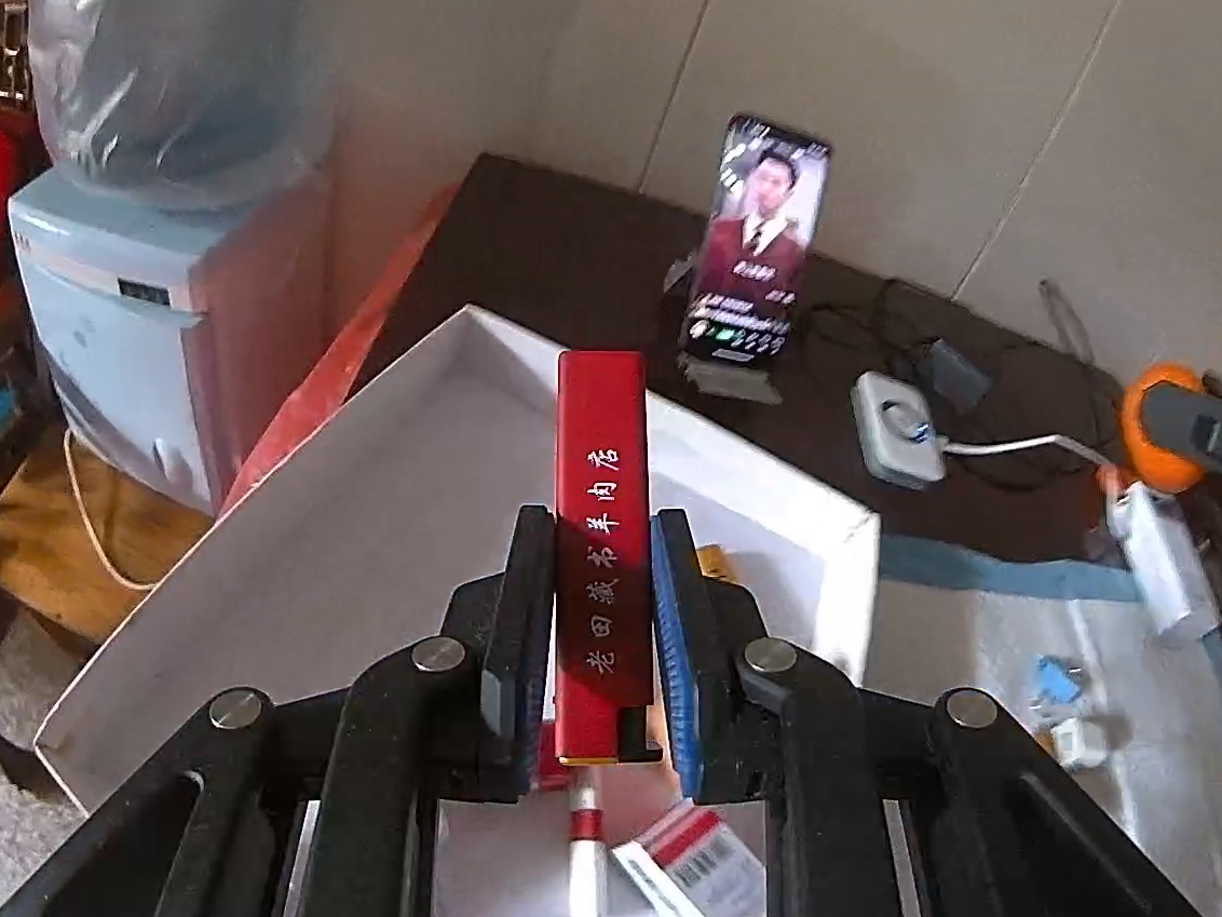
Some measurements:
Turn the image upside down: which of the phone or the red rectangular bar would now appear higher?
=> the red rectangular bar
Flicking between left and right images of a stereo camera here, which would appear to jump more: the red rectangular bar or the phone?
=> the red rectangular bar
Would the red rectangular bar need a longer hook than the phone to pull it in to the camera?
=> no
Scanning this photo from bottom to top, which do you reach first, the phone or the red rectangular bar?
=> the red rectangular bar
